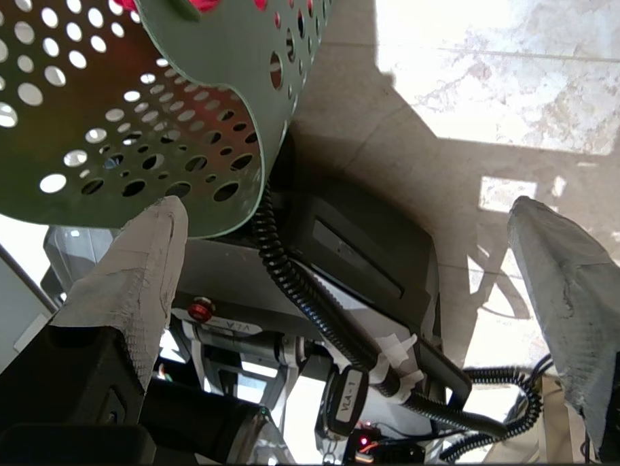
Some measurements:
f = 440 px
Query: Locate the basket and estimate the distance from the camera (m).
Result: (13,86), 0.359 metres
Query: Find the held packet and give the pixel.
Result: I can't tell, because I don't see any held packet.
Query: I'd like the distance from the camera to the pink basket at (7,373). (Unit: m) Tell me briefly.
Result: I don't see a pink basket.
